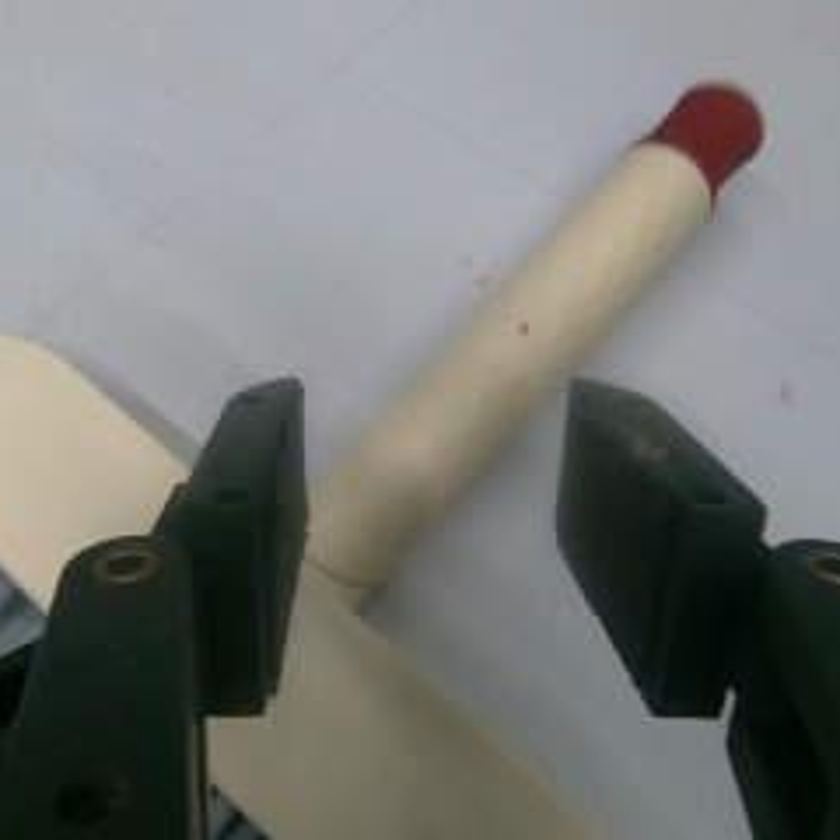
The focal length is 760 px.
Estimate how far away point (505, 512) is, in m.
0.151
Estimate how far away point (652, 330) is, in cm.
17.3
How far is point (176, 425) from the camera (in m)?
0.154
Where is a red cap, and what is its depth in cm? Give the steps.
Pixel: (705, 120)
Edge pixels: (678, 101), (744, 164)
Apparent size = √((744 − 678)² + (164 − 101)²) = 91 px
Real size ≈ 2.2 cm
Distance from the camera = focal length × real size / apparent size = 760 × 2.2 / 91 = 18.4 cm
